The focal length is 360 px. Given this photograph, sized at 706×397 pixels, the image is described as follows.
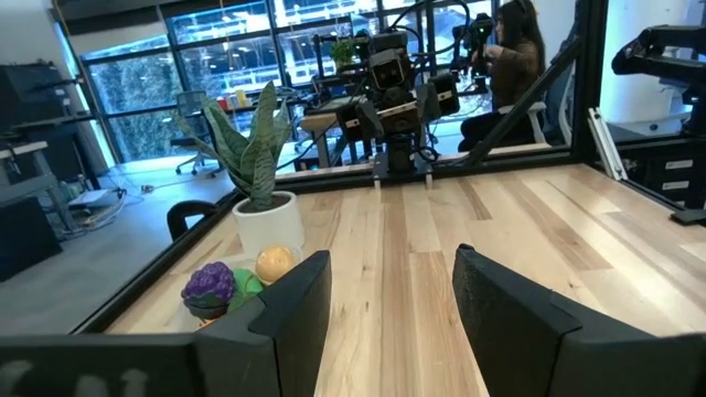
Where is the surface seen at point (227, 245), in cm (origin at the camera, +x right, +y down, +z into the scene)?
(-21.2, 7.1, 58.6)

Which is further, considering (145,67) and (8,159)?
(145,67)

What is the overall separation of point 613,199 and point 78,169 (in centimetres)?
445.2

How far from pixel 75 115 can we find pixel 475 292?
4.721 metres

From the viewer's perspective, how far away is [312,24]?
3.797 meters

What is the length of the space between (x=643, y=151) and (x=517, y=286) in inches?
32.64

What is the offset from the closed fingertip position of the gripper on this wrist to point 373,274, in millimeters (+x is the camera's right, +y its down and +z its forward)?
(11, 71, 341)

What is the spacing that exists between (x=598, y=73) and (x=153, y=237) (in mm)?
3070

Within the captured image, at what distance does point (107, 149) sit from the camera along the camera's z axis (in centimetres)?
407.2

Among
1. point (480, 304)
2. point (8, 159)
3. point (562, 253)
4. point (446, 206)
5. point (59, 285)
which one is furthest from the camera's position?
point (8, 159)

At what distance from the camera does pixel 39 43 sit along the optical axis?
3.703 metres

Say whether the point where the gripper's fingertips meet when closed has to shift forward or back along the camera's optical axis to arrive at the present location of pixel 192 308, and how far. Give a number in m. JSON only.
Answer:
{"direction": "forward", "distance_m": 0.221}

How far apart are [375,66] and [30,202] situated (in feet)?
10.611

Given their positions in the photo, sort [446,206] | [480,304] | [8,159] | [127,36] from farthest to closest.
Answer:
[127,36] → [8,159] → [446,206] → [480,304]

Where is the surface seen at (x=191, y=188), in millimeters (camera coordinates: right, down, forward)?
(-1860, -160, 4009)

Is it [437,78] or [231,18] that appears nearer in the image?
[437,78]

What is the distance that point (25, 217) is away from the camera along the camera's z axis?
2613 mm

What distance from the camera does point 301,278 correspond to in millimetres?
84

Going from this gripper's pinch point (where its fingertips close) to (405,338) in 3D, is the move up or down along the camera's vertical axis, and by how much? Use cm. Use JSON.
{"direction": "down", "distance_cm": 11.0}

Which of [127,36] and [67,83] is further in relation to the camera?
[127,36]

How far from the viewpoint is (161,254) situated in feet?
1.804

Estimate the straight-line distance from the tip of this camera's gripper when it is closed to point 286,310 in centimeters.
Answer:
4.8

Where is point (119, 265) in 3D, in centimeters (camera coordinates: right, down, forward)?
(-165.3, 44.0, 247.2)

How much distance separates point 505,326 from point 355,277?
1.248ft

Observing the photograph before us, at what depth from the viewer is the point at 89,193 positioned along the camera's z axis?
360.9 centimetres

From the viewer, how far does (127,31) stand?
3990 mm

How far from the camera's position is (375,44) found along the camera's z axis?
0.585 meters
